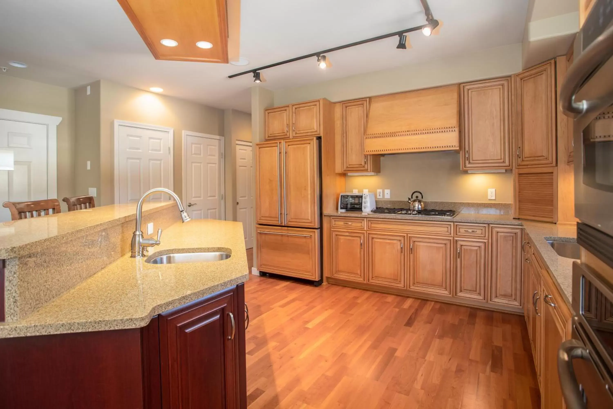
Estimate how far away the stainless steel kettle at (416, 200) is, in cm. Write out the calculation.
Edges: (416, 190), (416, 210)
Actual span ≈ 23.1 cm
Span in pixels = 210 − 190 = 20 px
Focal length ≈ 330 px
Depth = focal length × actual span ÷ span in pixels = 330 × 23.1 ÷ 20 = 381.2 cm
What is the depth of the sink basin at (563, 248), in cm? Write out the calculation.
Edges: (548, 243), (579, 246)
Actual span ≈ 20.8 cm
Span in pixels = √((579 − 548)² + (246 − 243)²) = 31 px
Depth = focal length × actual span ÷ span in pixels = 330 × 20.8 ÷ 31 = 221.4 cm
